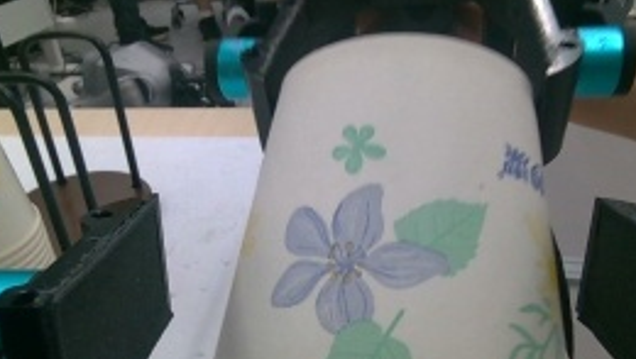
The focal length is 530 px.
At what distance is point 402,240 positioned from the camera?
8.2 cm

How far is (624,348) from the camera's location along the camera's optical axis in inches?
3.44

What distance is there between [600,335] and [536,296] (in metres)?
0.023

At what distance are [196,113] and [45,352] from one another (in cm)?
59.1

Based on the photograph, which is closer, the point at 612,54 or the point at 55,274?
the point at 55,274

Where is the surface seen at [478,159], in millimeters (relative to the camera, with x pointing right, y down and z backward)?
(27, -3, -91)

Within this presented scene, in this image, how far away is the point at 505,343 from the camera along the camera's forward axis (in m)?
0.075

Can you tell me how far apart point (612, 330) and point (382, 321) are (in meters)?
0.046

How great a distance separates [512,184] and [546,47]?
1.68 inches

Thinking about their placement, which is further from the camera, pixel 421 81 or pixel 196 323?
pixel 196 323

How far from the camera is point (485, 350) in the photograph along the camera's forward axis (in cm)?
7.4

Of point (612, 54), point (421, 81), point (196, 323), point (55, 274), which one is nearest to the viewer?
point (55, 274)

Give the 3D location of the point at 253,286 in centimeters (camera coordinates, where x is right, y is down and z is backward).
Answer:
(-1.1, 1.8, -8.8)

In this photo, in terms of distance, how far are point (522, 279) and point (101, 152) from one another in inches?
19.11

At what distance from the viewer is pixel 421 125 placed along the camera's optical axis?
0.304 ft

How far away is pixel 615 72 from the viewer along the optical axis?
120 mm

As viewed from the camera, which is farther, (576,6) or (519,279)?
(576,6)

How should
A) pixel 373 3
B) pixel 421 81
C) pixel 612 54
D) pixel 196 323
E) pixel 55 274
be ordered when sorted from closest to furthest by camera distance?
pixel 55 274 → pixel 421 81 → pixel 612 54 → pixel 373 3 → pixel 196 323

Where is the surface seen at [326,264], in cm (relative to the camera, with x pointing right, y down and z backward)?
(0.1, 1.4, -8.2)

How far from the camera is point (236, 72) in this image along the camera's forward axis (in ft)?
0.441

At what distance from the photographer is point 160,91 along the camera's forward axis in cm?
197.1

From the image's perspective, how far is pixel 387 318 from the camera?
7.6 cm

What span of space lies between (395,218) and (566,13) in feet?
0.287
